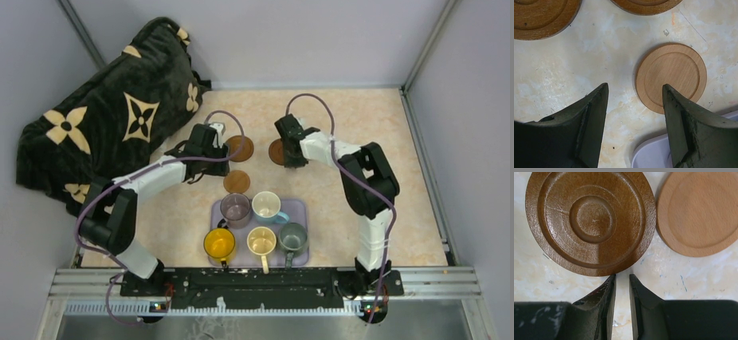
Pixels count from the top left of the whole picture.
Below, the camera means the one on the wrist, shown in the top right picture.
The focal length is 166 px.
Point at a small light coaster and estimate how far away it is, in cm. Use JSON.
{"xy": [671, 77], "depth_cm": 19.9}
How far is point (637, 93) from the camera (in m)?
0.197
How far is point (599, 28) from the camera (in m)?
0.182
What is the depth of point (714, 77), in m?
0.213
